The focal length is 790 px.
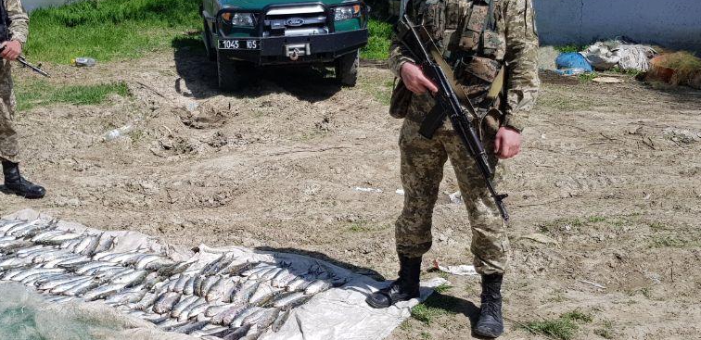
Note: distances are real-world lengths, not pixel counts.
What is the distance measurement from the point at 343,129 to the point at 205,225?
3.43 metres

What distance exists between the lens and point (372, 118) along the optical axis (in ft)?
32.2

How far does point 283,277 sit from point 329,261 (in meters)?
0.49

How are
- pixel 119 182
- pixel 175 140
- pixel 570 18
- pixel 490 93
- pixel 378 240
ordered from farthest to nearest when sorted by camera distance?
1. pixel 570 18
2. pixel 175 140
3. pixel 119 182
4. pixel 378 240
5. pixel 490 93

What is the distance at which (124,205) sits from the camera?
6.82 metres

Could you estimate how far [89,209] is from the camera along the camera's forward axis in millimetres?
6627

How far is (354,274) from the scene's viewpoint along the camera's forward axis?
5.24 m

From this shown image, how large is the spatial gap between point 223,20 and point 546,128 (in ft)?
13.8

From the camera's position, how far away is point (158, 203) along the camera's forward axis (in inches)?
273

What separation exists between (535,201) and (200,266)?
3.24 m

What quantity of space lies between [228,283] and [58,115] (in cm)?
568

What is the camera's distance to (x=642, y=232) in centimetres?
614

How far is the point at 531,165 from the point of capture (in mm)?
8071

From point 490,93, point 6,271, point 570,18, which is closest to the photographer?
point 490,93

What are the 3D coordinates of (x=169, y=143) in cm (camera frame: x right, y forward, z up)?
(-207, 887, 31)

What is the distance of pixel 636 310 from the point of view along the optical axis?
493 centimetres

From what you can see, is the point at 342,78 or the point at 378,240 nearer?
the point at 378,240

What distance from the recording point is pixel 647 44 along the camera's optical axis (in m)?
15.3

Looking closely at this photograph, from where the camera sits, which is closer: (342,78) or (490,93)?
(490,93)

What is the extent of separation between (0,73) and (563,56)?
10.4 m

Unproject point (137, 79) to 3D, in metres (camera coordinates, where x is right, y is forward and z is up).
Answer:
(-3.18, 11.56, 1.36)

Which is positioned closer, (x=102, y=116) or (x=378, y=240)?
(x=378, y=240)

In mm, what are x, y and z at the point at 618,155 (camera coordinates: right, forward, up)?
(2723, 8463, 152)
